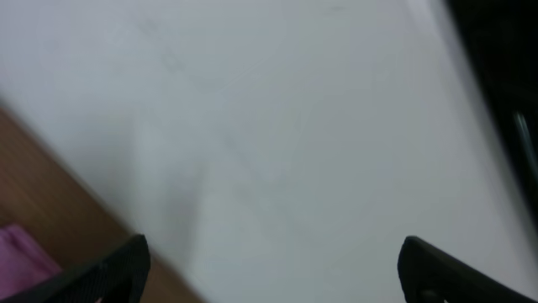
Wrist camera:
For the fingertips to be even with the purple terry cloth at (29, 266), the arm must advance 0.068 m.
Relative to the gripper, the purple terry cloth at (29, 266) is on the left.
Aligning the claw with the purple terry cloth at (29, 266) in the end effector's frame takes 0.174 m left and 0.088 m down.
